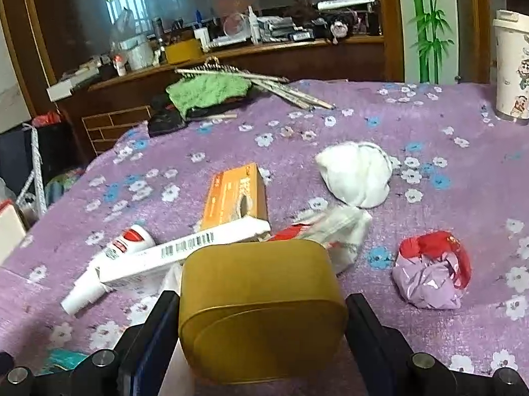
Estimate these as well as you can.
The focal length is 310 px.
Would you mind estimating how wide the yellow-brown oval tin is?
Answer:
55mm.
What's the camera depth reading for the green cloth?
Answer:
520mm.
Between the purple floral tablecloth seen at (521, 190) and the crumpled purple-red wrapper, which is at greater depth?
Answer:
The purple floral tablecloth.
Say which is more distant from the camera: the white tissue wad or the yellow-brown oval tin.
Answer:
The white tissue wad.
